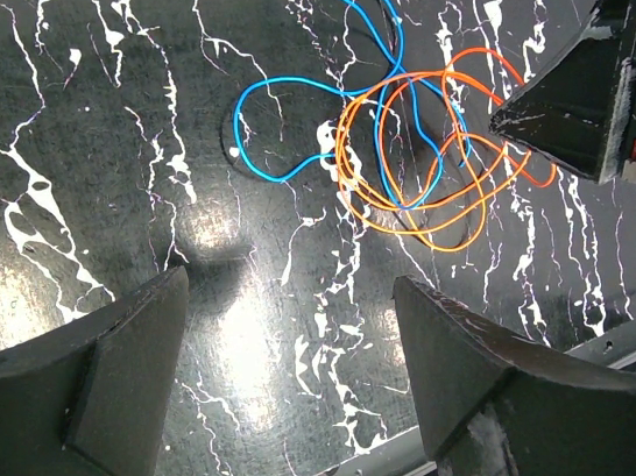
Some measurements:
**Question:** camera to the surface at (129, 99) longer than camera to the surface at (592, 324)? Yes or no?
**Answer:** No

**Question:** camera to the surface at (157, 11) longer than camera to the surface at (546, 349)? Yes or no?
**Answer:** Yes

**Question:** camera to the surface at (5, 310) longer than camera to the surface at (281, 253)? Yes or no?
**Answer:** No

**Question:** What depth does the camera see the surface at (177, 140) at? Report lengths in centimetres. Leave out the unit.
**Answer:** 23.4

